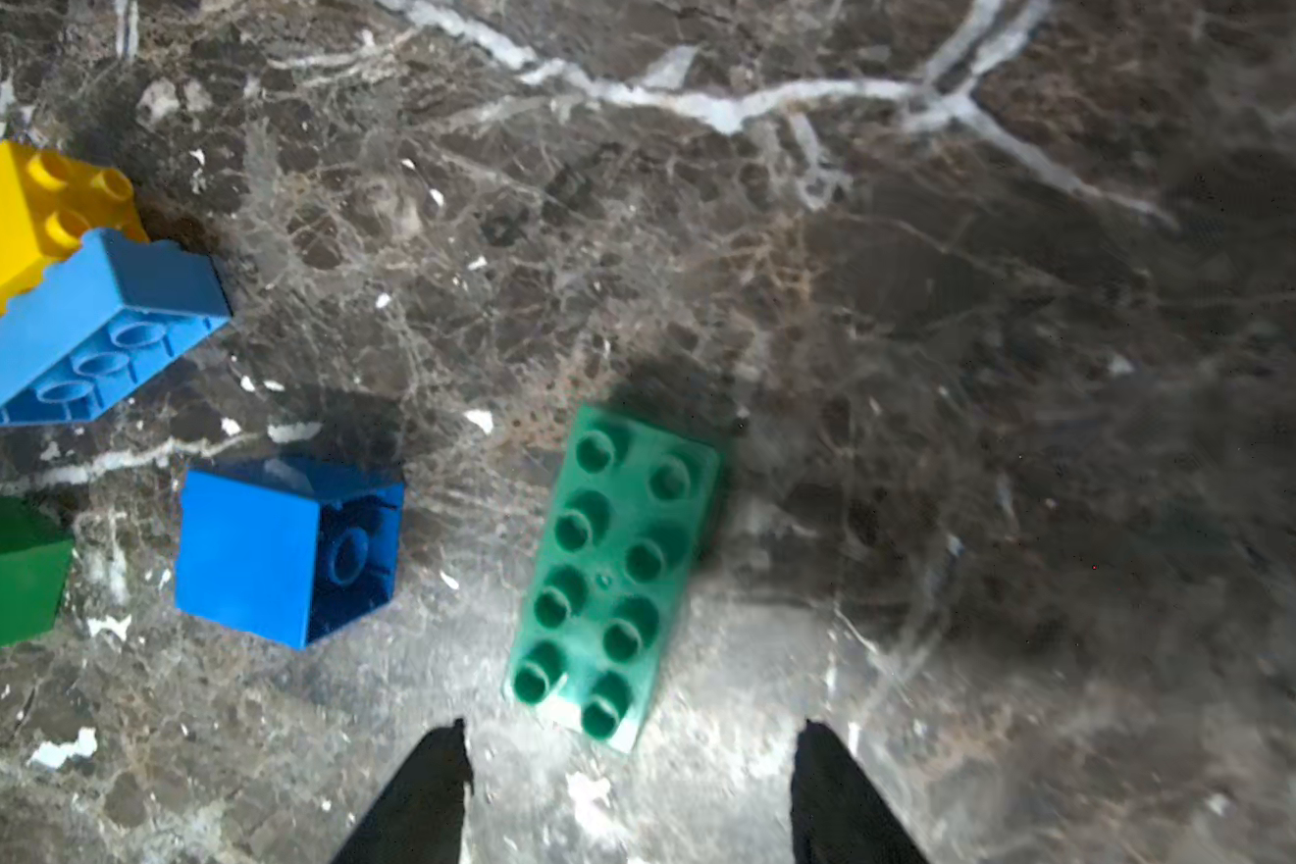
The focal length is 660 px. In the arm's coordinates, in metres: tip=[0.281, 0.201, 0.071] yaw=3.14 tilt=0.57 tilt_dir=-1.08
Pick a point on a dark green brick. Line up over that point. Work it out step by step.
Dark green brick: at (613, 570)
Going straight down, the gripper lands at: (699, 624)
Offset right in the picture ≈ -0.015 m
Offset up in the picture ≈ 0.016 m
Picture right, in the arm's axes = (cos(yaw), sin(yaw)) = (cos(3.14), sin(3.14)) = (-1.000, 0.002)
Picture up, in the arm's axes = (-sin(yaw), cos(yaw)) = (-0.002, -1.000)
Move = offset right · picture right + offset up · picture up = -0.015 · (-1.000, 0.002) + 0.016 · (-0.002, -1.000) = (0.015, -0.016) m
Goal = tip + move = (0.281, 0.201) + (0.015, -0.016) = (0.296, 0.185) m
Length of the move = √(0.015² + (-0.016)²) = 0.022 m
Lined up before the move (within 0.02 m)? 0.022 ≥ 0.02, so no
